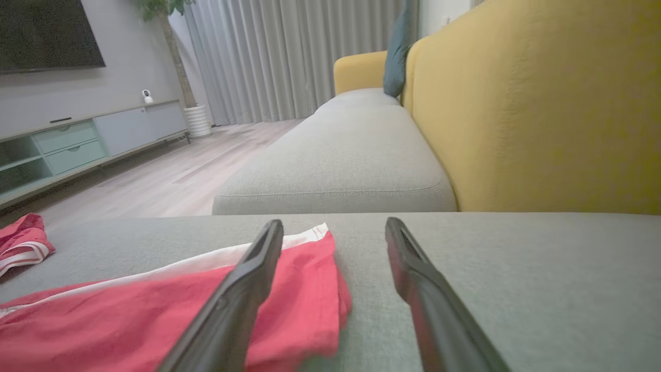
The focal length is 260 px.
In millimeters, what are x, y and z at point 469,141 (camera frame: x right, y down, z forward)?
(263, -124, 479)

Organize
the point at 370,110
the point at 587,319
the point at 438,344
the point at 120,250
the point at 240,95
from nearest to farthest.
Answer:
the point at 438,344
the point at 587,319
the point at 120,250
the point at 370,110
the point at 240,95

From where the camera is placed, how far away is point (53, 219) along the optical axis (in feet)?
4.792

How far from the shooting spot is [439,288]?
0.074m

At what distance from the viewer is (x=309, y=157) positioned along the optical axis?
2.132 ft

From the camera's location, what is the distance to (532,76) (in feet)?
1.115

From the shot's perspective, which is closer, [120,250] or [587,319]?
[587,319]

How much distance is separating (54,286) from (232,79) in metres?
4.034

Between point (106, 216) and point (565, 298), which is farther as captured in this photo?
point (106, 216)

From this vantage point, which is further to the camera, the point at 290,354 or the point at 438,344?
the point at 290,354

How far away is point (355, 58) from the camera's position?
8.339 feet

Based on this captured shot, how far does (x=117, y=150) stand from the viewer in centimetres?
213.0

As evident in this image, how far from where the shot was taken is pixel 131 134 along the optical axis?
224.6 centimetres

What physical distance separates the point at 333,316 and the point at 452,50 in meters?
0.691

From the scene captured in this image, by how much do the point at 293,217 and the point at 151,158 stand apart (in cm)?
284.8

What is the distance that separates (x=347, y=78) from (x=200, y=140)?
188.6 centimetres

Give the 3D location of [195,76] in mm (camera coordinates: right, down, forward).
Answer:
(-1923, -1865, 3570)

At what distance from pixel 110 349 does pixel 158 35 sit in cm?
400.9

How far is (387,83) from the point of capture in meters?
1.717

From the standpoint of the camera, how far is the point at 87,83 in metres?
2.202

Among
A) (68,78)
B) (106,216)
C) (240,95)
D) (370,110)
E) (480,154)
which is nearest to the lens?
(480,154)

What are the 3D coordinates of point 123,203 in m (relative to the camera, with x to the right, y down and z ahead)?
(-1.282, -0.019, 1.538)

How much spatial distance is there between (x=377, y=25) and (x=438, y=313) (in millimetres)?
3821
